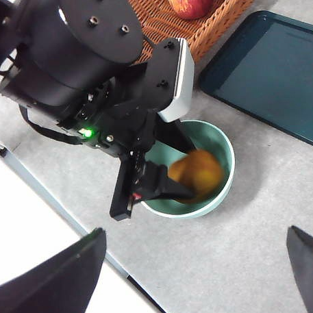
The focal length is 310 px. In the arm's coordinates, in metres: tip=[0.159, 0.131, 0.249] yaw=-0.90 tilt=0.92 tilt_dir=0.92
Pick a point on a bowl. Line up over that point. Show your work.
Bowl: at (222, 153)
Going straight down, the gripper lands at: (264, 298)
Error right in the image ≈ -0.028 m
Error up in the image ≈ 0.154 m
Image right, in the arm's axes = (cos(yaw), sin(yaw)) = (cos(-0.90), sin(-0.90)) = (0.622, -0.783)
Image up, in the arm's axes = (-sin(yaw), cos(yaw)) = (0.783, 0.622)
Move = error right × image right + error up × image up = -0.028 × (0.622, -0.783) + 0.154 × (0.783, 0.622) = (0.103, 0.118) m
Target = tip + move = (0.159, 0.131) + (0.103, 0.118) = (0.262, 0.249) m
Length of the move = √(0.103² + 0.118²) = 0.157 m
Lined up before the move (within 0.02 m)? 0.157 ≥ 0.02, so no
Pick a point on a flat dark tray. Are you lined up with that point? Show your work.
Flat dark tray: at (307, 84)
Going straight down, the gripper lands at: (264, 298)
Error right in the image ≈ 0.083 m
Error up in the image ≈ 0.253 m
Image right, in the arm's axes = (cos(yaw), sin(yaw)) = (cos(-0.90), sin(-0.90)) = (0.622, -0.783)
Image up, in the arm's axes = (-sin(yaw), cos(yaw)) = (0.783, 0.622)
Move = error right × image right + error up × image up = 0.083 × (0.622, -0.783) + 0.253 × (0.783, 0.622) = (0.250, 0.092) m
Target = tip + move = (0.159, 0.131) + (0.250, 0.092) = (0.409, 0.223) m
Length of the move = √(0.250² + 0.092²) = 0.266 m
Lined up (within 0.02 m)? 0.266 ≥ 0.02, so no
